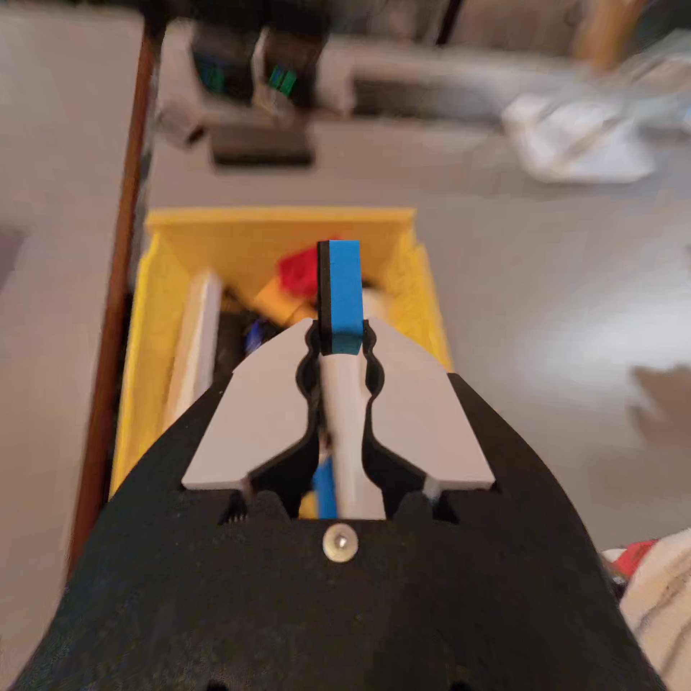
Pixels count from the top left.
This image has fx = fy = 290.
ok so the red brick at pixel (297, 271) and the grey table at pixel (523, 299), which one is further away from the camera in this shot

The grey table, by depth.

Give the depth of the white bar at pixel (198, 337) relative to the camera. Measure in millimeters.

It's about 234mm away.

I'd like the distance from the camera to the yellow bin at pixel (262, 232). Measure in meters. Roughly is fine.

I'd estimate 0.25m.

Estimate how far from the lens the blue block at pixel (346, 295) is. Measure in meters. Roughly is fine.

The blue block at pixel (346, 295) sits about 0.13m away.

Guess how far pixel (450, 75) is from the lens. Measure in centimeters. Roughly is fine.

Depth: 50cm.

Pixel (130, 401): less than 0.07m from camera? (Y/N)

N.

